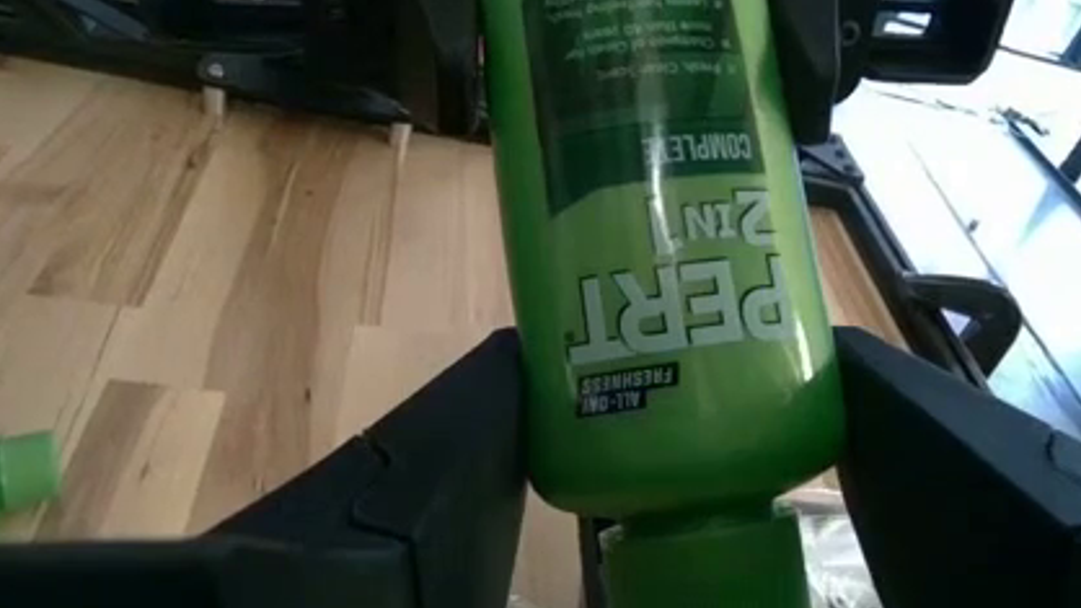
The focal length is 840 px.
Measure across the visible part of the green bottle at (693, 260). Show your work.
Physical span: about 3.5 cm
Opposite edges: (513, 280), (809, 248)
Span in pixels = sqrt((809 - 513)^2 + (280 - 248)^2) = 298 px
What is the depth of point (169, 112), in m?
0.470
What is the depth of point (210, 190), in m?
0.430
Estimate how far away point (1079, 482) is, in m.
0.065
